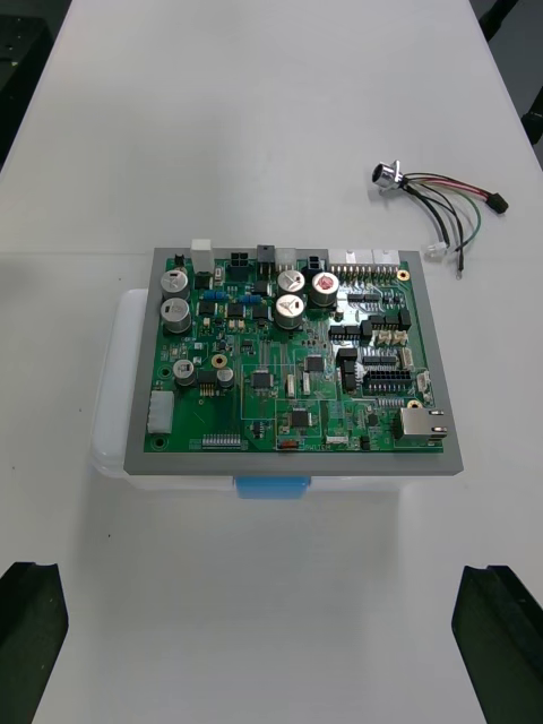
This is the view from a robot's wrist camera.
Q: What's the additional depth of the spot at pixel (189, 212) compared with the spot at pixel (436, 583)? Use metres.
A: 0.178
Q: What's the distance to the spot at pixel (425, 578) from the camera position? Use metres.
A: 0.358
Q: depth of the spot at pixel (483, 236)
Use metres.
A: 0.535
